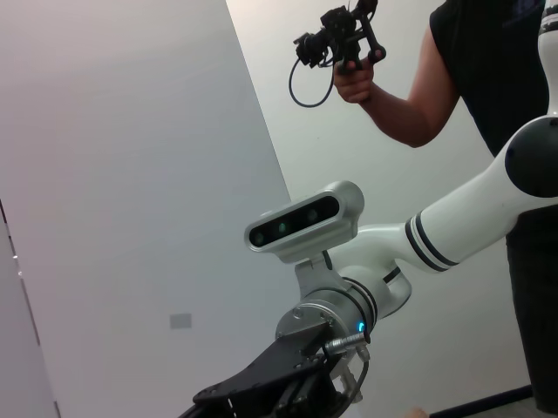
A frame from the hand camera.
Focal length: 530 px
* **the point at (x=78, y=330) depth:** 73.8 cm
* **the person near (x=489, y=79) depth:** 101.8 cm
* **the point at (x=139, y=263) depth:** 75.9 cm
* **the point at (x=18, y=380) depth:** 68.2 cm
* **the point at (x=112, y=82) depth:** 80.8 cm
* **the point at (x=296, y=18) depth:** 213.7 cm
